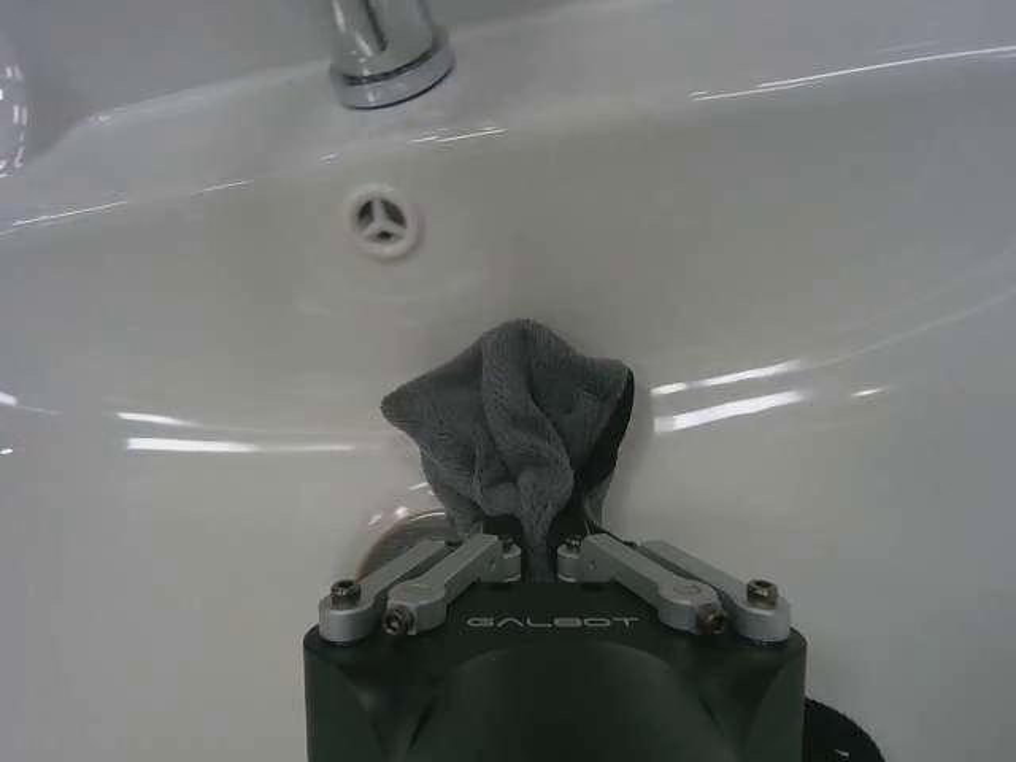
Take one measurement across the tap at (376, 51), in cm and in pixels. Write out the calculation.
Real size ~ 4.5 cm
Opposite edges: (332, 55), (448, 47)
Size in pixels = sqrt((448 - 332)**2 + (55 - 47)**2) = 116 px
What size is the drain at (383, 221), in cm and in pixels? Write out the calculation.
Real size ~ 2.7 cm
Opposite edges: (367, 188), (401, 256)
Size in pixels = sqrt((401 - 367)**2 + (256 - 188)**2) = 76 px
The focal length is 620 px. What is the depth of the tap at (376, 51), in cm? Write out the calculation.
Depth = focal length * real size / size in pixels = 620 * 4.5 / 116 = 24.1 cm
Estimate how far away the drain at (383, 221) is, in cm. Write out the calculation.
Depth = focal length * real size / size in pixels = 620 * 2.7 / 76 = 22.0 cm
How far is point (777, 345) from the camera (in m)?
0.209
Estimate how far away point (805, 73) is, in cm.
18.8
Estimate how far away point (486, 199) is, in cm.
21.8
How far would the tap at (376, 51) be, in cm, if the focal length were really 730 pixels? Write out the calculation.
Depth = focal length * real size / size in pixels = 730 * 4.5 / 116 = 28.3 cm
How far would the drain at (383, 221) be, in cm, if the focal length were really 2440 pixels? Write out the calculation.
Depth = focal length * real size / size in pixels = 2440 * 2.7 / 76 = 86.7 cm
